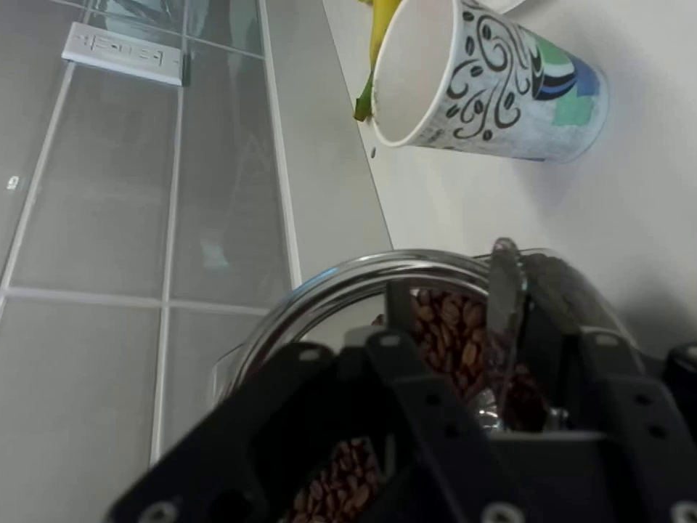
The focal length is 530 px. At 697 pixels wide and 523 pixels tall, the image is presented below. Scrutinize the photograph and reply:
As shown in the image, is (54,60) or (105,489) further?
(54,60)

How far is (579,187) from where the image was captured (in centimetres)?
31.0

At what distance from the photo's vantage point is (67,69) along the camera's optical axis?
1.761 feet

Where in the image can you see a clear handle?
(506, 294)

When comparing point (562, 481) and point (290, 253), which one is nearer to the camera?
point (562, 481)

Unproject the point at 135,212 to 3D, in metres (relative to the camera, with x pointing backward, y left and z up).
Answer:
(-0.449, 0.177, 0.041)

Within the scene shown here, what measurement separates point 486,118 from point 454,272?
0.102 metres

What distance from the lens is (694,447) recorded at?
8.2 centimetres

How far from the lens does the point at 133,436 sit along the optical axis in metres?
0.335

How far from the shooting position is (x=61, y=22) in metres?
0.583

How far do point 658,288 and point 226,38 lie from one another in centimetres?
60.6

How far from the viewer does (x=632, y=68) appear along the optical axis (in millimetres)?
286

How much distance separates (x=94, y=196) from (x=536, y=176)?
0.347 m

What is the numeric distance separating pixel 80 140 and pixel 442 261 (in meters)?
0.400

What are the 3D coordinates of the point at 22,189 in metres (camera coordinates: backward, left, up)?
(-0.424, 0.253, 0.056)

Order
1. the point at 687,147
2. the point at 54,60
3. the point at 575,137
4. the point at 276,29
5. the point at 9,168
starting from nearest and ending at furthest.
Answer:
the point at 687,147 → the point at 575,137 → the point at 9,168 → the point at 54,60 → the point at 276,29

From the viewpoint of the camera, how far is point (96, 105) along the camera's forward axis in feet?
1.696

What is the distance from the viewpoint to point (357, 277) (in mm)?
222
